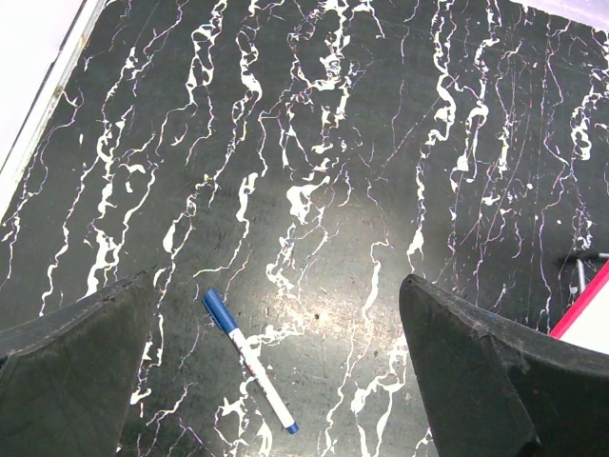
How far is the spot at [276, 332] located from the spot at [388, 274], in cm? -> My estimate is 12.3 cm.
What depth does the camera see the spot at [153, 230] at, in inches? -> Roughly 14.8 in from the viewpoint.
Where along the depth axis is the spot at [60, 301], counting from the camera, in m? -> That's 0.343 m.
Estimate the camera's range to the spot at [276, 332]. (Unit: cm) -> Approximately 37.0 cm.
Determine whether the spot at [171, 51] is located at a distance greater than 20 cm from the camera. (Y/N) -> Y
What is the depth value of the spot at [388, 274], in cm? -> Its depth is about 40.5 cm.
